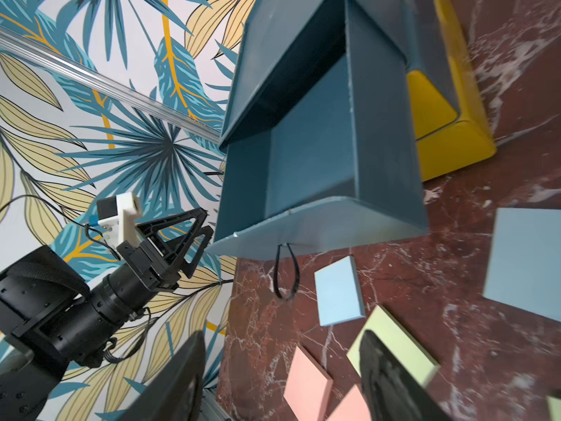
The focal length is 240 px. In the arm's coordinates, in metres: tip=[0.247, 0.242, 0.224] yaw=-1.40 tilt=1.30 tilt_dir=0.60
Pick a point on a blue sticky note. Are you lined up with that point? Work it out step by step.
Blue sticky note: pixel (555, 269)
Spot straight below the gripper: (507, 363)
Error right in the image ≈ 0.058 m
Error up in the image ≈ 0.055 m
Image right, in the arm's axes = (cos(yaw), sin(yaw)) = (cos(-1.40), sin(-1.40)) = (0.170, -0.985)
Image up, in the arm's axes = (-sin(yaw), cos(yaw)) = (0.985, 0.170)
Move = error right × image right + error up × image up = 0.058 × (0.170, -0.985) + 0.055 × (0.985, 0.170) = (0.064, -0.048) m
Goal = tip + move = (0.247, 0.242) + (0.064, -0.048) = (0.311, 0.194) m
Length of the move = √(0.064² + (-0.048)²) = 0.080 m
Lined up (within 0.02 m)? 0.080 ≥ 0.02, so no
